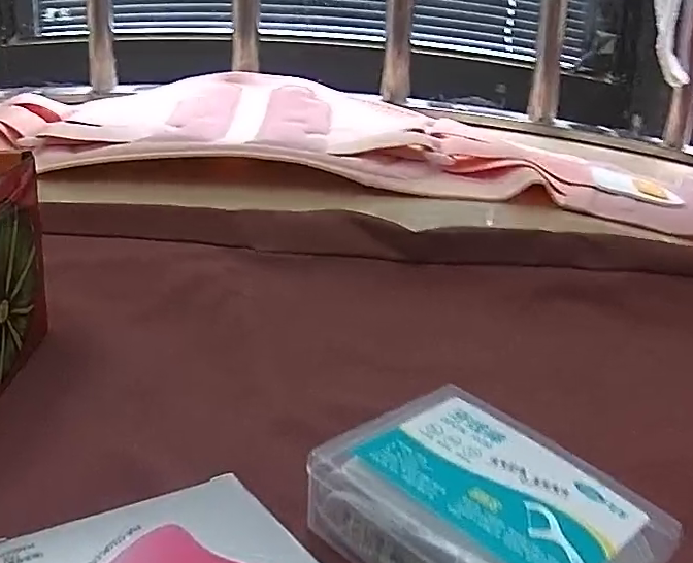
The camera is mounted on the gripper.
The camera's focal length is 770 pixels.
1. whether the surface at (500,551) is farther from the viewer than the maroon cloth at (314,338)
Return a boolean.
false
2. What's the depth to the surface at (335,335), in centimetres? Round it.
28 centimetres.
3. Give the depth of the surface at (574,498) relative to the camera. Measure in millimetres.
Roughly 177 millimetres from the viewpoint.
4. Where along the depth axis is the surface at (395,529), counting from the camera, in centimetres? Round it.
Its depth is about 17 centimetres.
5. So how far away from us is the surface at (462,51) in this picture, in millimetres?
756 millimetres, roughly.
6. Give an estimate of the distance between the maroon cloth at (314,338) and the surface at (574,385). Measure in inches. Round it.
roughly 4 inches
